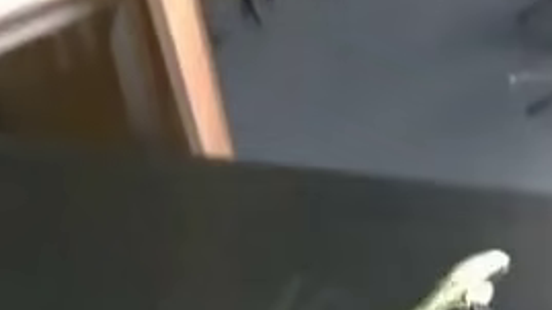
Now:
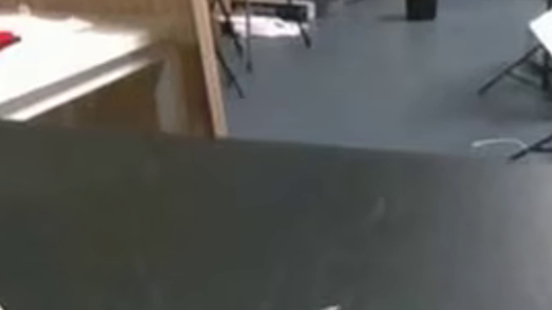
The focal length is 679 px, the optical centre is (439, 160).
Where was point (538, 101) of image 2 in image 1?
out of view
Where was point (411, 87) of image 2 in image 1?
[444, 13]
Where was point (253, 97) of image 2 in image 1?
[271, 29]
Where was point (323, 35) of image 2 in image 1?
out of view
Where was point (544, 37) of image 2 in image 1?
out of view
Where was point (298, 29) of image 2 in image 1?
out of view
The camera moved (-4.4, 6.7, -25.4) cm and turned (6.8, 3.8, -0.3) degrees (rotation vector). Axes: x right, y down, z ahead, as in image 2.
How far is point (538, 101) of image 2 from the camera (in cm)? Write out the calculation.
In image 1: out of view, so can't triangulate
Depth by eye ≈ 341.1 cm
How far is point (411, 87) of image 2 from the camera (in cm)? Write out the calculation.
In image 1: (444, 13)
Lens distortion: small
With the camera's turn undone = (444, 13) rotated by (-6.8, -3.8, 0.3) degrees = (400, 95)
Parallax in x = 400 − 411 = -11 px
Pixels from centre = 400 − 439 = -39 px
Depth = (focal length × move right − pixels from centre × move ahead) ÷ parallax = (679 × (-4.4) − (-39) × (-25.4)) ÷ (-11) = (-2987.6 − 990.6) ÷ (-11) = -3978.2 ÷ (-11) = 361.7 cm
